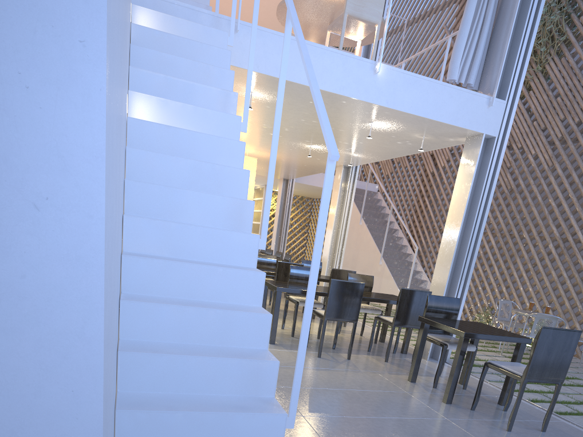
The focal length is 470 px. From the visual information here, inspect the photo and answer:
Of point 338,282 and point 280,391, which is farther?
point 338,282

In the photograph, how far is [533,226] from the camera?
4.50 meters

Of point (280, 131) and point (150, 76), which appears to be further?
point (280, 131)

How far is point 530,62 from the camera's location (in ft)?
16.6

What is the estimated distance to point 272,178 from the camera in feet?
4.74

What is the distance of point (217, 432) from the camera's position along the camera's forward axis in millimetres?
932

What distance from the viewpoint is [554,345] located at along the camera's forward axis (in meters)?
1.69

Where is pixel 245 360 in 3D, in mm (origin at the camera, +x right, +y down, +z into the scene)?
(-106, 311, 1063)

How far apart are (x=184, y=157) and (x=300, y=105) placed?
4.26 feet

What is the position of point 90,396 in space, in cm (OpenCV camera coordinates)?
(-21, 17, 46)

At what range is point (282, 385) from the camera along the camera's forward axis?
73.1 inches

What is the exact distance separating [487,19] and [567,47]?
2.41 m

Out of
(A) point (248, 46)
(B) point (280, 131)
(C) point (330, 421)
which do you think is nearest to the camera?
(C) point (330, 421)

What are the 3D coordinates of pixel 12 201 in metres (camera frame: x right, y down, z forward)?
(-0.24, -0.01, 0.45)

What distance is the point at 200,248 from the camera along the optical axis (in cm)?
137

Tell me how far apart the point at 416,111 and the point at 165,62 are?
1.26m

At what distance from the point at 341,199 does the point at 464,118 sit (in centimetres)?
197

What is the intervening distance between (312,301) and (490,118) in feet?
7.06

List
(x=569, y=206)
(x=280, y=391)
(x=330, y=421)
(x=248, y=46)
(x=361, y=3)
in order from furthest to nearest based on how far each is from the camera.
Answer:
(x=569, y=206) > (x=361, y=3) > (x=248, y=46) > (x=280, y=391) > (x=330, y=421)

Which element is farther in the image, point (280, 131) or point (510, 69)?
point (280, 131)

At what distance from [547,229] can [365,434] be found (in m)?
5.44

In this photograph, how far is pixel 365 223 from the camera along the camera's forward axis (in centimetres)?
602

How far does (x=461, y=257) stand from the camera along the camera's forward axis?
9.31 feet
